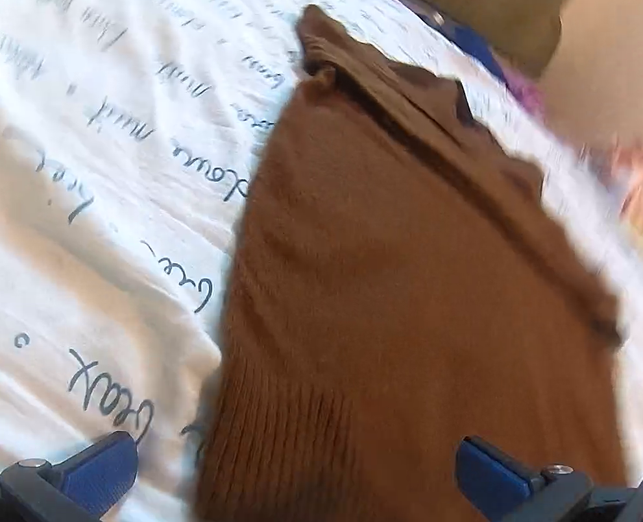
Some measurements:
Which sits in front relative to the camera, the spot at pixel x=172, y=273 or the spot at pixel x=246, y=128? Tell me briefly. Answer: That's the spot at pixel x=172, y=273.
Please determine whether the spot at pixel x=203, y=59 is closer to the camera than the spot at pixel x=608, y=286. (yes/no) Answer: yes
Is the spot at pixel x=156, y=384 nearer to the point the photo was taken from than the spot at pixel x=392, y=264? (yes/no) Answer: yes
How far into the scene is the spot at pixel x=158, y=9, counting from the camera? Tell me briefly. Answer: Depth: 29.1 centimetres.
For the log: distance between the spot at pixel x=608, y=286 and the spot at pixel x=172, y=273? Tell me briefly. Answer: About 65.5 centimetres apart.
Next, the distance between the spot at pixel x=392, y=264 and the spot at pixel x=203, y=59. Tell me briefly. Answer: I get 17.7 centimetres.
